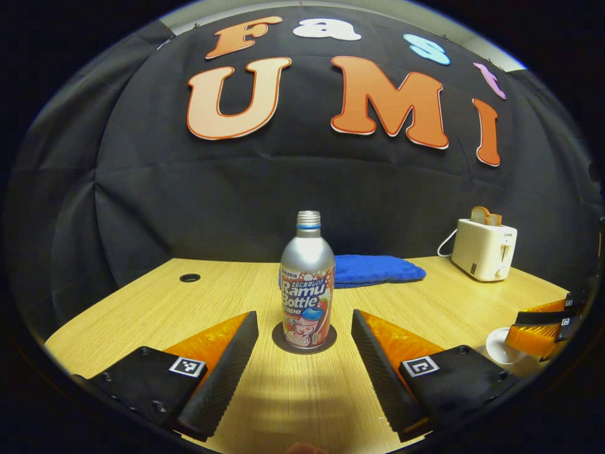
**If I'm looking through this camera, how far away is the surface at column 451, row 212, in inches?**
Close to 20.5 in.

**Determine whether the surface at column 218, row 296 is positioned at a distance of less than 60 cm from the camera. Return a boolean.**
true

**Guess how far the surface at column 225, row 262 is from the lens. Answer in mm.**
Somewhere near 520 mm.

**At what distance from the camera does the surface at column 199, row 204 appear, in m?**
0.457 m from the camera.

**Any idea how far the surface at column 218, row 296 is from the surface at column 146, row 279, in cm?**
I'd say 21.3 cm.

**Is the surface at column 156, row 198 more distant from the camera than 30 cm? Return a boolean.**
true

